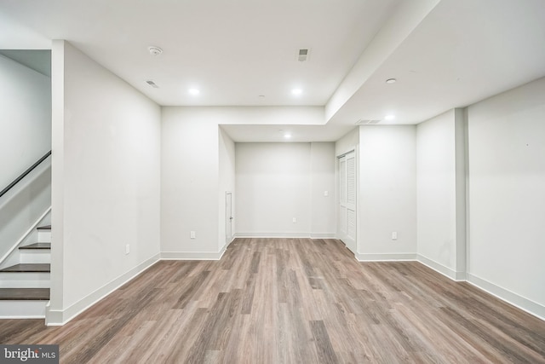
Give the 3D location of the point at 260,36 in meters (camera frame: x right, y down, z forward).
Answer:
(-0.12, -1.39, 2.17)

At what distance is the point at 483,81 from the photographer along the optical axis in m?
2.44

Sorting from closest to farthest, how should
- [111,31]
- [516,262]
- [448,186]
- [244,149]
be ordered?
[111,31], [516,262], [448,186], [244,149]

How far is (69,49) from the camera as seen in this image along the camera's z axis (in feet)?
7.54

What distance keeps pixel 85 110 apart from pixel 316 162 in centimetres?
466

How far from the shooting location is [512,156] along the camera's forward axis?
267cm

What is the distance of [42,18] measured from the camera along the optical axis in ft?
6.40

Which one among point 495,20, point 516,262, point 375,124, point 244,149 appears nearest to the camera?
point 495,20

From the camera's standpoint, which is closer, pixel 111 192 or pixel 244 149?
pixel 111 192

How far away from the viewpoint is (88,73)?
99.6 inches

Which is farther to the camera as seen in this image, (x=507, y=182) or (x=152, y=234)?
(x=152, y=234)

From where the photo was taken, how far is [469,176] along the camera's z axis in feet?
10.7

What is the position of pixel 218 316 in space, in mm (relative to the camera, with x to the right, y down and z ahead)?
(-560, 1393, 2359)

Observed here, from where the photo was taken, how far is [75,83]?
2.37 meters

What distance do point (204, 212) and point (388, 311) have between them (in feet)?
10.2

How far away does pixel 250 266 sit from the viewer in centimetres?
385

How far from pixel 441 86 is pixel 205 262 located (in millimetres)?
4244

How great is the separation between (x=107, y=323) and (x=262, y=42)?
10.4 ft

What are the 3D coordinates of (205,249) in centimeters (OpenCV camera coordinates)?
(-123, 123, 418)

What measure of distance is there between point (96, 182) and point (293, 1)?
277 cm

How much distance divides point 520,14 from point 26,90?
5.02 meters

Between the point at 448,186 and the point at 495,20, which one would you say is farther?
the point at 448,186

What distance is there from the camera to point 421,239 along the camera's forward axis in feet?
13.5
